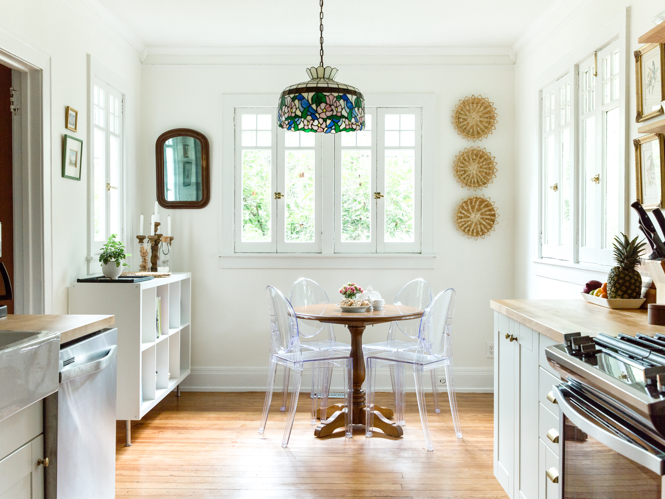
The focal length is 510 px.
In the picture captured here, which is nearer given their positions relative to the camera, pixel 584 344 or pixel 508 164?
pixel 584 344

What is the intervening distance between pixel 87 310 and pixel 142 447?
851mm

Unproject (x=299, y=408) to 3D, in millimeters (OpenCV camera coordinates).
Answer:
(-234, 1145, 3693)

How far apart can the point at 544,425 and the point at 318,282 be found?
253 cm

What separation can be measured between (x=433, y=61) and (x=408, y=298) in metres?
1.88

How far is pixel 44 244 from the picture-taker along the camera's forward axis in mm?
2671

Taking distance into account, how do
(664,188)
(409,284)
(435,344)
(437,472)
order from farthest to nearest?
1. (409,284)
2. (435,344)
3. (437,472)
4. (664,188)

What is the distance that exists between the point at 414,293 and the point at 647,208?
1818mm

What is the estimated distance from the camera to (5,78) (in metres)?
2.72

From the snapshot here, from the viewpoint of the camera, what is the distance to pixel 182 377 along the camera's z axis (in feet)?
12.4

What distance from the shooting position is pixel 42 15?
268 centimetres

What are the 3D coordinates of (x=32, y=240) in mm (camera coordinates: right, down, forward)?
(-1547, -48, 2639)

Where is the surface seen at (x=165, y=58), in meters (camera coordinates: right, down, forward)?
(-1.32, -1.52, 4.07)

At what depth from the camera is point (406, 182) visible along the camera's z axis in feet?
13.5

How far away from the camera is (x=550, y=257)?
3.48 m

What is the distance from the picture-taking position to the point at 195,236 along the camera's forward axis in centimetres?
409

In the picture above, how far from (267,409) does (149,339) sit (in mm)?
849

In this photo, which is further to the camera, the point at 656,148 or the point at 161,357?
the point at 161,357

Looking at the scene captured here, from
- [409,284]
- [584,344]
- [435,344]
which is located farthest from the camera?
[409,284]

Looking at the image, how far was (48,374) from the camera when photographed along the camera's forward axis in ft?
4.55

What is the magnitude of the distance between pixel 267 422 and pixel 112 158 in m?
2.11

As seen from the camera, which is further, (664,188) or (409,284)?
(409,284)

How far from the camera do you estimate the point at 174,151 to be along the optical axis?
13.3ft
